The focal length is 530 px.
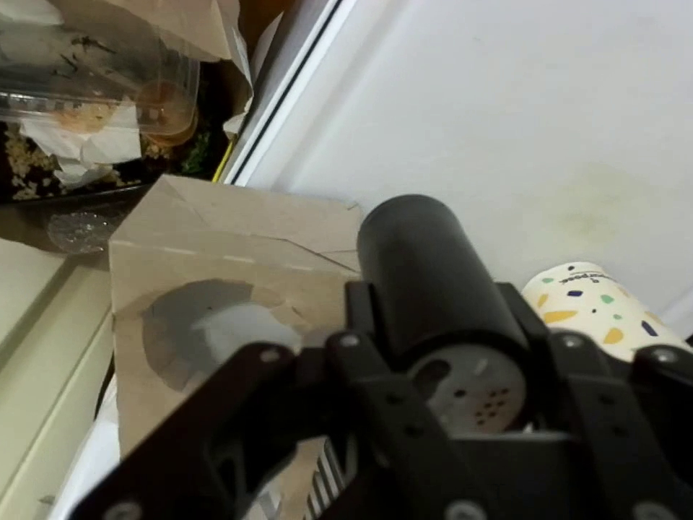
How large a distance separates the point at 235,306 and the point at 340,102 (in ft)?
0.460

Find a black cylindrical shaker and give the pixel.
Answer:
(424,260)

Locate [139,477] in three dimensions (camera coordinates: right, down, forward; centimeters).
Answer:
(-3.3, 3.4, 8.3)

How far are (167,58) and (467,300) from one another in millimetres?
420

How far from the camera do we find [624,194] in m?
0.300

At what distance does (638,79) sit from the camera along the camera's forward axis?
0.875ft

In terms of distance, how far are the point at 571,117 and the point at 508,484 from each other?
23.6 cm

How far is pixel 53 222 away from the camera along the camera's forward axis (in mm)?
481

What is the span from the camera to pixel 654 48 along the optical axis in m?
0.259

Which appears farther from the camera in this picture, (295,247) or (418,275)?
(295,247)

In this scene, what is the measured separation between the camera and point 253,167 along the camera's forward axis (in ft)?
0.938

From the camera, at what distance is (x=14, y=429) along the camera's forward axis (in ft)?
1.437

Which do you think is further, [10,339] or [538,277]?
[10,339]

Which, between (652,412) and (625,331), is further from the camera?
(625,331)

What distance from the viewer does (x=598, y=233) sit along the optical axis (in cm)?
31.3

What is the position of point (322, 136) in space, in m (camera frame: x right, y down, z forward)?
(-0.013, -0.064, 0.276)

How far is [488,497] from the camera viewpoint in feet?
0.240

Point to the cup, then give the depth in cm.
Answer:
(593,311), 28.1 cm

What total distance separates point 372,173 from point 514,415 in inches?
6.94
